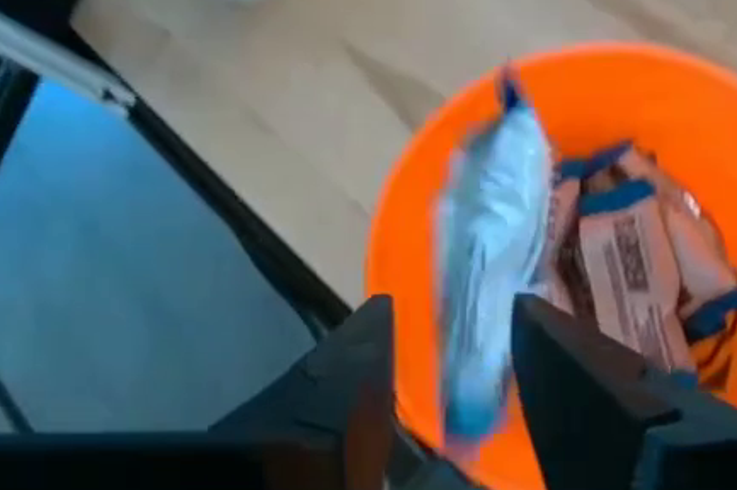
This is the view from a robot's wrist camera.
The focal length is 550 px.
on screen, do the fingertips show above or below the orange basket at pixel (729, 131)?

Below

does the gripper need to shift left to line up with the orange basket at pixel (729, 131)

No

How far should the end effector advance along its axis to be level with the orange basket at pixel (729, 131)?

Roughly 77 mm

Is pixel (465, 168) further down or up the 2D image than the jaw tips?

Up

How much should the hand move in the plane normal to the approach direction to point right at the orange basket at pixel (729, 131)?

91 mm to the right, 22 mm up

